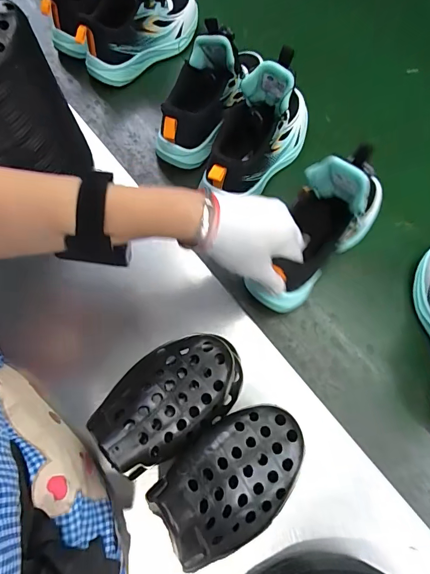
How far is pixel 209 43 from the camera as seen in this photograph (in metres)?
0.416

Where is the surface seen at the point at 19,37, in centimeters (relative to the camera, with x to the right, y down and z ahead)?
(-18.3, -23.3, 33.0)

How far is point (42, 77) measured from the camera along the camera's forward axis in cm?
36.5

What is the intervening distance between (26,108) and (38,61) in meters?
0.049

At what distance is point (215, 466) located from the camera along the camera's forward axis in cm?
28.6

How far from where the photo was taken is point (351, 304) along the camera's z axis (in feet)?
1.477

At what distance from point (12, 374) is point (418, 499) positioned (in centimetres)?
40.6

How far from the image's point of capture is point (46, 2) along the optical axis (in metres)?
0.484

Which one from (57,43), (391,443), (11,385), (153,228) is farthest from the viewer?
(57,43)

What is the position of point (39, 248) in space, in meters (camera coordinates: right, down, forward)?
(-0.142, -0.032, 0.293)

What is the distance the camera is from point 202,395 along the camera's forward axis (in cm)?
31.0

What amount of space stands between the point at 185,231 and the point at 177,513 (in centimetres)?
20.0

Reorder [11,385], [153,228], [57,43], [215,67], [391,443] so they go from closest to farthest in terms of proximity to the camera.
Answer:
[153,228]
[11,385]
[391,443]
[215,67]
[57,43]

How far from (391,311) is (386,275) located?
44mm

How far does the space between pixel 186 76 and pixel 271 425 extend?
39.2 centimetres

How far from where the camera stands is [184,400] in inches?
12.04

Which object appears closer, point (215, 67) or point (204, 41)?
point (204, 41)

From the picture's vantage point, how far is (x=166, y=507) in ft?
0.842

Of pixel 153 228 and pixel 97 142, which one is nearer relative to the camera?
pixel 153 228

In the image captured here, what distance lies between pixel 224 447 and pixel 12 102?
365 mm

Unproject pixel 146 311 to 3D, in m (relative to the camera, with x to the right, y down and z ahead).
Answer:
(-0.084, 0.029, 0.454)

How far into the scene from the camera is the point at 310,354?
0.426 metres
